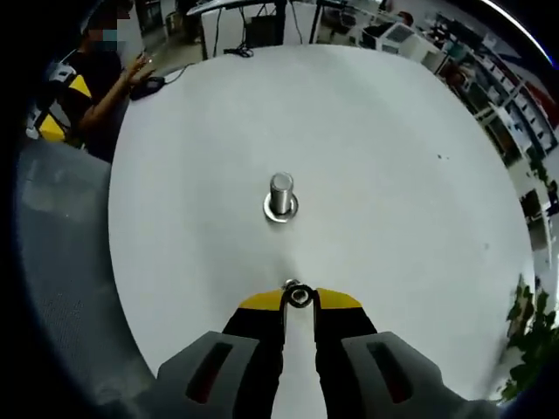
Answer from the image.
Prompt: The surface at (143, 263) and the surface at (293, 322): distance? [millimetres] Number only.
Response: 190

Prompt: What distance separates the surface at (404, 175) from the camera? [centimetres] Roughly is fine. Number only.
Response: 24

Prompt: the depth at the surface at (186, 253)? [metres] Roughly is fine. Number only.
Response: 0.17

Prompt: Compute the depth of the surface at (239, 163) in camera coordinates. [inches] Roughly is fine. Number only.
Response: 9

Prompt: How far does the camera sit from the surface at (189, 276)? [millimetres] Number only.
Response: 167

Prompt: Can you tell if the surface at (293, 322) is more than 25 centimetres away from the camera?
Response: No

